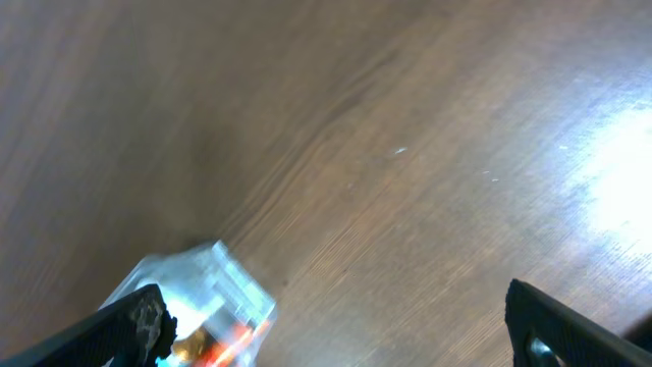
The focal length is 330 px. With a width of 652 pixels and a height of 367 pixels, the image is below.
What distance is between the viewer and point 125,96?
370 mm

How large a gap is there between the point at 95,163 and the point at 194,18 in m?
0.209

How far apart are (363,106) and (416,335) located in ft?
0.759

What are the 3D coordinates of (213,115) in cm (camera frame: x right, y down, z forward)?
(-11.5, -7.0, 34.7)

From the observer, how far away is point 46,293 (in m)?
0.440

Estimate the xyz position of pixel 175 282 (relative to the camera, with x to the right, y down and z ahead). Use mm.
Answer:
(-123, 84, 276)

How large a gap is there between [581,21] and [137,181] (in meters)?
0.457

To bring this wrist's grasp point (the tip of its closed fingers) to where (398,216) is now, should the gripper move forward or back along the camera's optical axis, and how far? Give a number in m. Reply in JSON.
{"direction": "forward", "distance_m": 0.221}

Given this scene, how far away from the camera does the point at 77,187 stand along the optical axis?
403mm

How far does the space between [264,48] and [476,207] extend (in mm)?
251

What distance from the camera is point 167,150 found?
1.200ft

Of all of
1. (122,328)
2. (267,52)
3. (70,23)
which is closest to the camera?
(122,328)

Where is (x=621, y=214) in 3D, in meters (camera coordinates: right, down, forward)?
(0.249, 0.027, 0.273)

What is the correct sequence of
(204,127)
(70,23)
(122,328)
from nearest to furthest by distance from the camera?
(122,328), (204,127), (70,23)

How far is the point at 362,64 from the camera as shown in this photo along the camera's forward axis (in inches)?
12.01

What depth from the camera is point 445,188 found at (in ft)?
0.993

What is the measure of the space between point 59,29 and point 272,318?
1.341 ft

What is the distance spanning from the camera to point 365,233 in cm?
32.6

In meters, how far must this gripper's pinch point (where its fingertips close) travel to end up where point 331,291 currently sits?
0.260

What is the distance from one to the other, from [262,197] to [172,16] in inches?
8.30

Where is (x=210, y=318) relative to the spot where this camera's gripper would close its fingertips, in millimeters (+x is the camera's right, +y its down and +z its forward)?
(-93, 78, 178)

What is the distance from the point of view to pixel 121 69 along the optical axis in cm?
36.6

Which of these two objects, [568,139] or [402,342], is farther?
[402,342]

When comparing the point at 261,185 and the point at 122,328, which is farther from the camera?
the point at 261,185

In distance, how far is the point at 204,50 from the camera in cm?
34.0

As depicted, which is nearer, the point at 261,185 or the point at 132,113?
the point at 261,185

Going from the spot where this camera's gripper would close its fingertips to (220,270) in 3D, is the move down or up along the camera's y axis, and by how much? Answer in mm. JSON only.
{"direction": "down", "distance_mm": 53}
